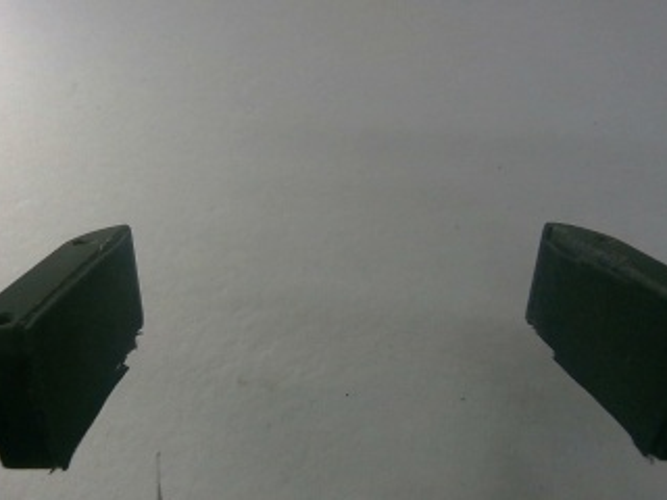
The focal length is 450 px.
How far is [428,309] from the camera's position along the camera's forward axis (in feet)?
0.401

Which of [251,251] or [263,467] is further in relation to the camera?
[251,251]

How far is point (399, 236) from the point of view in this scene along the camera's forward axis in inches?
5.26

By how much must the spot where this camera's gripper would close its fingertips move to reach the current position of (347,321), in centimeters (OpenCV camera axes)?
(0.3, 1.3, 0.9)

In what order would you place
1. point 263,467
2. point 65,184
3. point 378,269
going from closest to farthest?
point 263,467
point 378,269
point 65,184

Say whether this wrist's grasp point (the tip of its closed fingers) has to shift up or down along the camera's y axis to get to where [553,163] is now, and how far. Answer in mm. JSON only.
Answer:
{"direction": "up", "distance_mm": 33}

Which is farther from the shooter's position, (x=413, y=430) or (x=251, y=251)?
(x=251, y=251)

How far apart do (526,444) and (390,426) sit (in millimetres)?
30

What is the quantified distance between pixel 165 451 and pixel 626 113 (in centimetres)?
16.8

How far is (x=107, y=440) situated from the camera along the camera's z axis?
111 mm

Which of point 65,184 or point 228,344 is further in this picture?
point 65,184

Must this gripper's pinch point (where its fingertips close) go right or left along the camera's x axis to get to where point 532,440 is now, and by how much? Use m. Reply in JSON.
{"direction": "right", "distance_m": 0.044}

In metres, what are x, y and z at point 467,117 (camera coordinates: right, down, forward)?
(0.044, -0.044, 0.154)

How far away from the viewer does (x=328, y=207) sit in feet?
0.461

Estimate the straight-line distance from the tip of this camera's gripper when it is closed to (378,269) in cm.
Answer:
2.0

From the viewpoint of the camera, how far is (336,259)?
0.431ft

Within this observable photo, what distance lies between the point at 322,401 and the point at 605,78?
142mm

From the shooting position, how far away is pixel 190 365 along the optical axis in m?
0.119

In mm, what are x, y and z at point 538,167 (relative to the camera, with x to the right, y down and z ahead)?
(62, -25, 142)

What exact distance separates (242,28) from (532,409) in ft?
0.574

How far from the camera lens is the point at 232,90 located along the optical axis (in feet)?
0.558

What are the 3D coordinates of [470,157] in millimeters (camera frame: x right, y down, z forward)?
(43, -29, 146)

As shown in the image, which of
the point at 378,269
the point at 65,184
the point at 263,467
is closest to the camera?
the point at 263,467

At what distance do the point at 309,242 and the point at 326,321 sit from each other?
2.5cm

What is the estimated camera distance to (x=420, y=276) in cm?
12.7

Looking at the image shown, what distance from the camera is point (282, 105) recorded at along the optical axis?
16.4 cm

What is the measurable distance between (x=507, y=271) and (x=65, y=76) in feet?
0.619
